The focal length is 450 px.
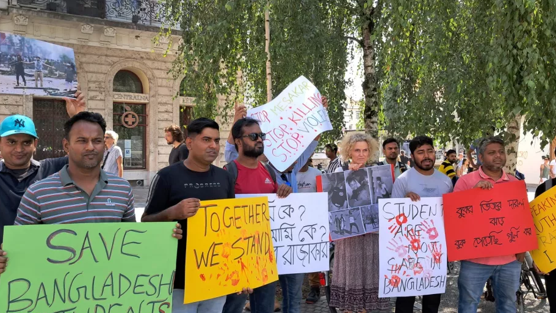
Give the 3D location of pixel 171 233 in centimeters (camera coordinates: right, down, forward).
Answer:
(-59, 43, 249)

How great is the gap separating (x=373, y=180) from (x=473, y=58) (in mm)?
2746

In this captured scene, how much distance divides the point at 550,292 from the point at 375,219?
1523 mm

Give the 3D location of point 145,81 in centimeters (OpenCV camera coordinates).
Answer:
(-487, -275, 1660)

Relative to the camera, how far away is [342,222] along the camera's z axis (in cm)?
409

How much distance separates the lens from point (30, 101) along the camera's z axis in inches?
553

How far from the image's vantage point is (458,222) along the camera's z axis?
12.4 feet

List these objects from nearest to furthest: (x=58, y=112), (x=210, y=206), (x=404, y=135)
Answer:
(x=210, y=206)
(x=404, y=135)
(x=58, y=112)

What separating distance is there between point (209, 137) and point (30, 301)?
4.32 feet

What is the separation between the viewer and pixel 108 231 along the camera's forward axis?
2337 mm

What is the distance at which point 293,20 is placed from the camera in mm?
7502

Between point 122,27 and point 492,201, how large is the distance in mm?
14070

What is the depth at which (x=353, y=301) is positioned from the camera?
4059mm

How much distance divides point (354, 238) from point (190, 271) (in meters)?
1.89

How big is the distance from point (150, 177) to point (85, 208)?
47.7 ft

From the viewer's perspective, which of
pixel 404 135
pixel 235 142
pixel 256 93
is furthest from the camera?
pixel 256 93

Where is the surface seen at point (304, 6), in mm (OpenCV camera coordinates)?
(445, -2489, 7558)

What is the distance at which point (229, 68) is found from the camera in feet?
23.8

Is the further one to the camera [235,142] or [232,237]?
[235,142]

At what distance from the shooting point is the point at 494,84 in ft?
14.0

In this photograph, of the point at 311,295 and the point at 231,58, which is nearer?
the point at 311,295

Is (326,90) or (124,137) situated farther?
(124,137)

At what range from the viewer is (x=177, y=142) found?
23.8 feet
